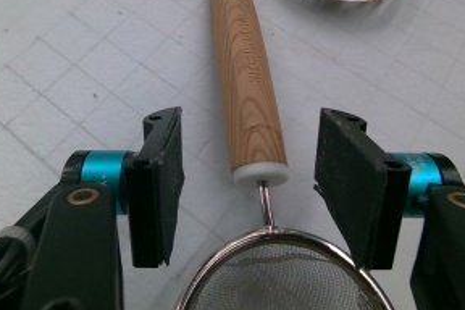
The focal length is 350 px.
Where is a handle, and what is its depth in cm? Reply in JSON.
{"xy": [247, 97], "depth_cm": 13.0}
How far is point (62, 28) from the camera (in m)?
0.170
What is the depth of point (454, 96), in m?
0.164
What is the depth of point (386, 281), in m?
0.121
